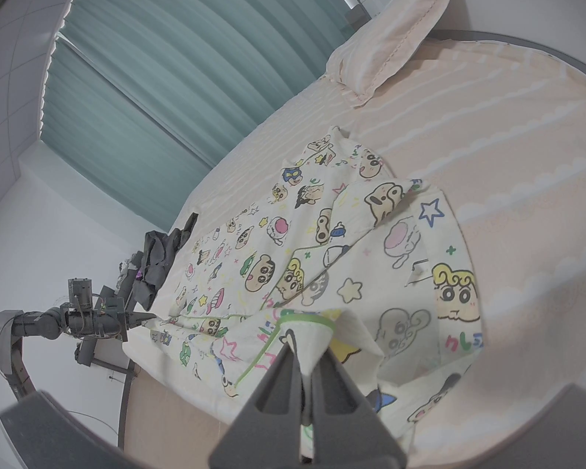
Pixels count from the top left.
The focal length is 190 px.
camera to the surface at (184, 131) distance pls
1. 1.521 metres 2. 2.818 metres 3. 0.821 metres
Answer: 1.
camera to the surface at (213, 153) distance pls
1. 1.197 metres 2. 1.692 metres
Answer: 2.
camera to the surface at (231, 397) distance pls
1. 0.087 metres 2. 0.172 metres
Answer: 2.
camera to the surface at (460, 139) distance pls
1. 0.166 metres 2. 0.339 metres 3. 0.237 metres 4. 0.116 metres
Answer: 1.
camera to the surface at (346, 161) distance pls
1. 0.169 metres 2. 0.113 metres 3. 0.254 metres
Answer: 3.
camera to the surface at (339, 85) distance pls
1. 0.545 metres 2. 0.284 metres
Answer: 1.
